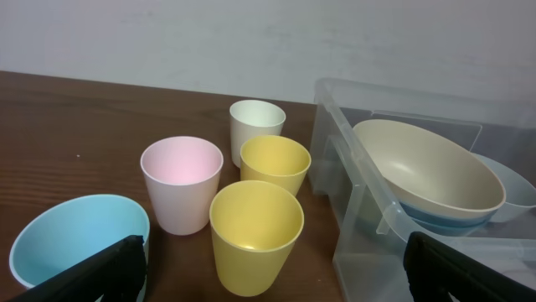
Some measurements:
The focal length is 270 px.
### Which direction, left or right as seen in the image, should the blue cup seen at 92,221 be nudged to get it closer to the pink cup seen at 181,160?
Right

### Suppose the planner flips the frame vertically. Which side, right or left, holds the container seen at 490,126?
Right

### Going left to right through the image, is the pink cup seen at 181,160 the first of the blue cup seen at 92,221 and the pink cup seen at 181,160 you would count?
No

